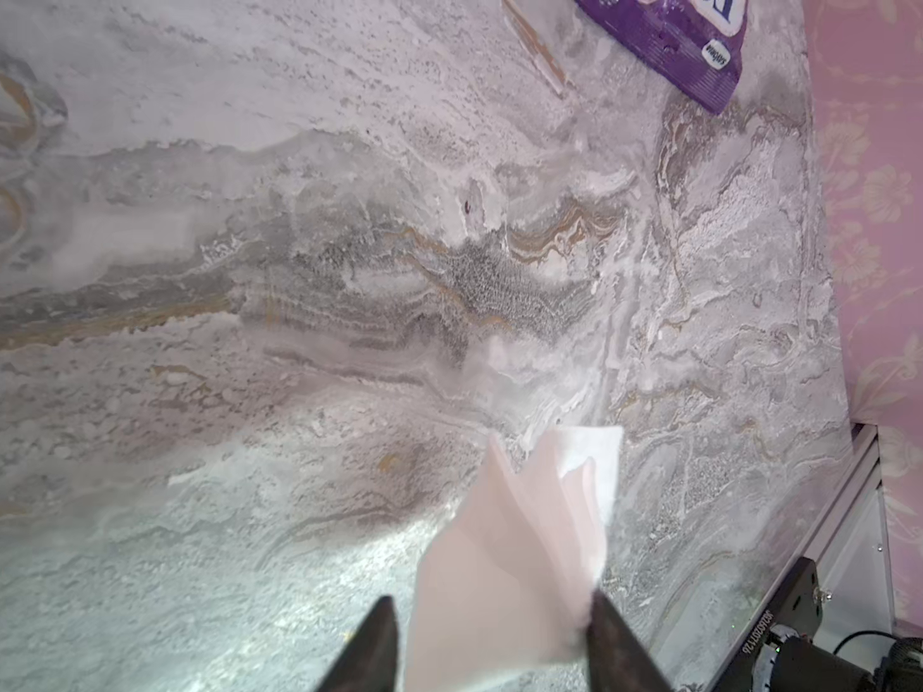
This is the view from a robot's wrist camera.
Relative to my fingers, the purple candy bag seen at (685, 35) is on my right.
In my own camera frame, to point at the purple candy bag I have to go up.
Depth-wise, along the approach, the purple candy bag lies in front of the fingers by 23.6 centimeters.
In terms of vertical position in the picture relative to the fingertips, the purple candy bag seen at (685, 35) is further up.
